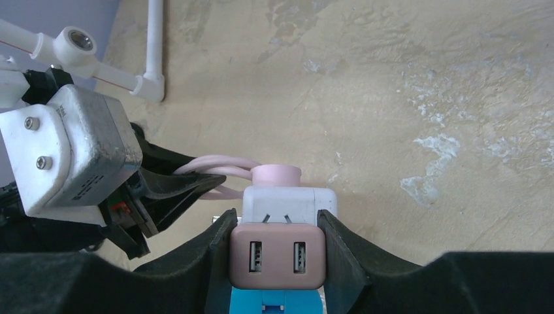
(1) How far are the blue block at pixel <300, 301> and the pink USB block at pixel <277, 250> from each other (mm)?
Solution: Measured point to point, the blue block at pixel <300, 301> and the pink USB block at pixel <277, 250> are 83 millimetres apart.
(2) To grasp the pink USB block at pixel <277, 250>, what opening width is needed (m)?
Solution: The width of the pink USB block at pixel <277, 250> is 0.025 metres.
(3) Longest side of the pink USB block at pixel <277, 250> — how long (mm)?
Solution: The longest visible dimension of the pink USB block at pixel <277, 250> is 38 millimetres.
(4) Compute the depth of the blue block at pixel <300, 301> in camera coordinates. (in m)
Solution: The estimated depth of the blue block at pixel <300, 301> from the camera is 0.175 metres.
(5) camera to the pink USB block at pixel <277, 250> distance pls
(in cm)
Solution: From where the picture was taken, the pink USB block at pixel <277, 250> is about 11.1 centimetres away.
